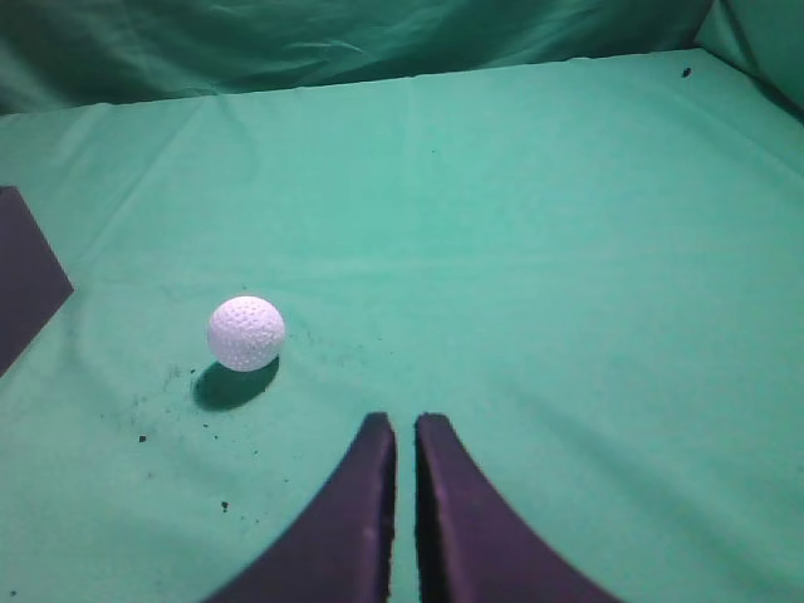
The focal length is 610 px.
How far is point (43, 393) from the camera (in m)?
0.33
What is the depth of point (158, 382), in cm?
32.8
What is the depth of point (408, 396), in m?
0.30
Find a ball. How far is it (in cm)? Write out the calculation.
Position in the image: (246, 327)
Endpoints: (207, 334), (284, 334)
Apparent span = 284 - 207 = 77 px
Physical span ≈ 3.7 cm
Depth = focal length * physical span / apparent span = 610 * 3.7 / 77 = 29.3 cm
